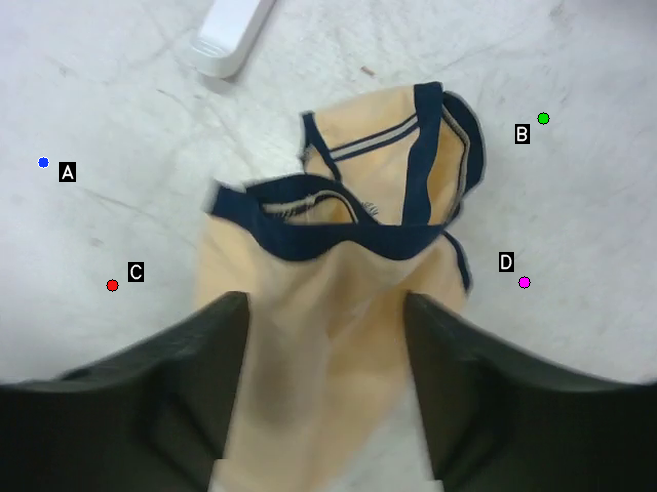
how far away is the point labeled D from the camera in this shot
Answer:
approximately 255mm
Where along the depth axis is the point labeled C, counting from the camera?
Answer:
approximately 292mm
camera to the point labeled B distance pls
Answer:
approximately 259mm
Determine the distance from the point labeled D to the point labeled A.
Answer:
approximately 356mm
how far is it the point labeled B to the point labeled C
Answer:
approximately 318mm
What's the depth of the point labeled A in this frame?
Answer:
approximately 306mm
